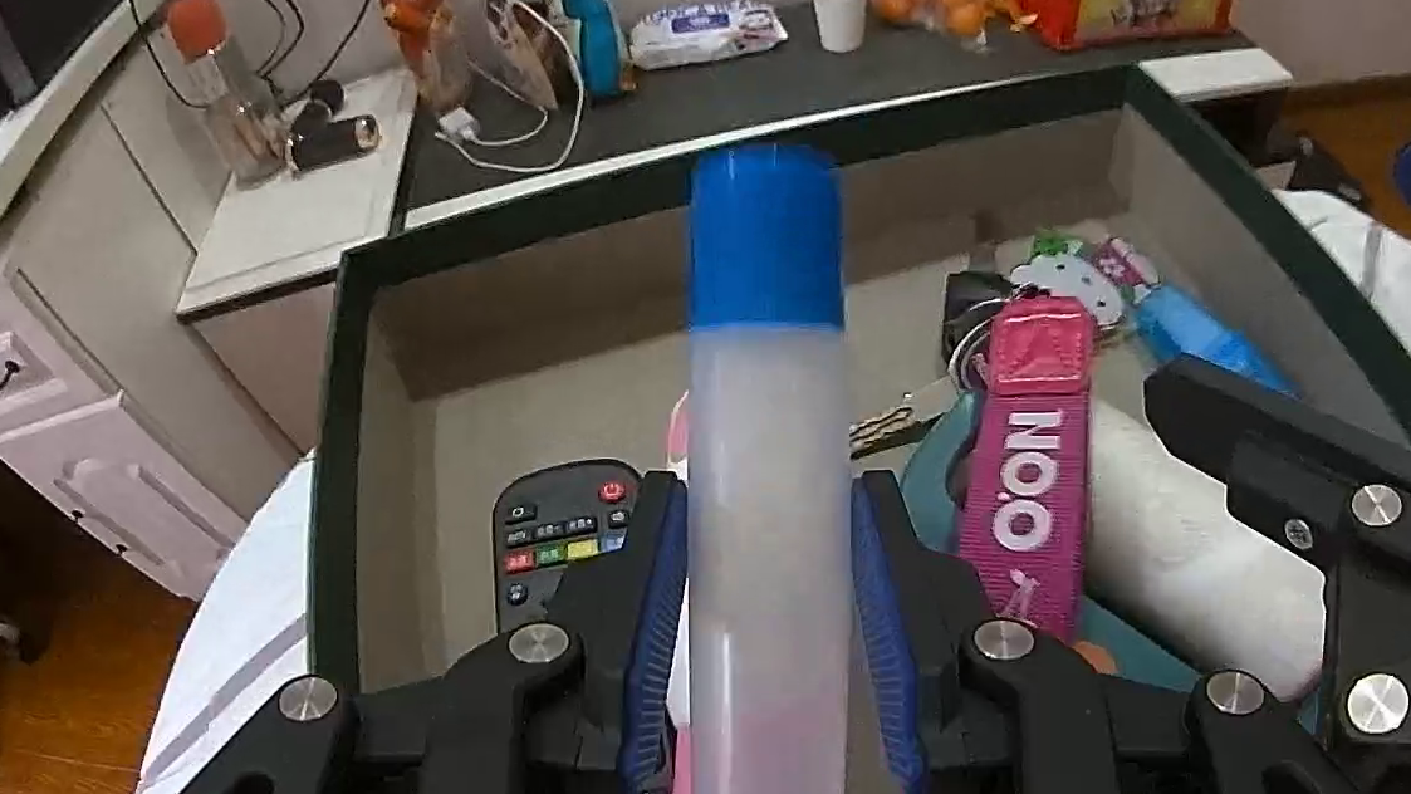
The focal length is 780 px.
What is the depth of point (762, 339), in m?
0.119
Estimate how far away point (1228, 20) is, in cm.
93.5
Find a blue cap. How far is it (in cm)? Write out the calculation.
Position in the image: (768, 201)
Edges: (766, 143), (766, 323)
Apparent size = 323 - 143 = 180 px
Actual size ≈ 3.0 cm
Depth = focal length * actual size / apparent size = 780 * 3.0 / 180 = 13.0 cm
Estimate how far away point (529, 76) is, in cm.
89.2
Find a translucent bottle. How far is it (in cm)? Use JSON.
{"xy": [768, 382], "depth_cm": 11.8}
